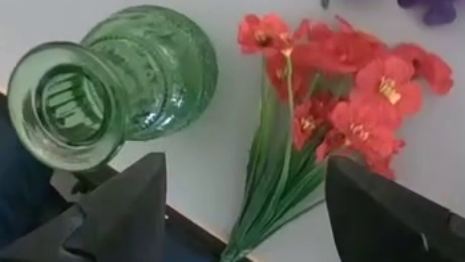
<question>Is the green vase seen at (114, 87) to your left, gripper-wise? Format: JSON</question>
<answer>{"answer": true}</answer>
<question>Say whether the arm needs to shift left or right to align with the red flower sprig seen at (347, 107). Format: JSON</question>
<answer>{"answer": "right"}</answer>
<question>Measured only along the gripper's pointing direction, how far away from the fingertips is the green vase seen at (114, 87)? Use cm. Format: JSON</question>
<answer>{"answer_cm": 5.3}</answer>
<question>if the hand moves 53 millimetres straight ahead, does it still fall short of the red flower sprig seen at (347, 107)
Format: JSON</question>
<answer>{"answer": true}</answer>
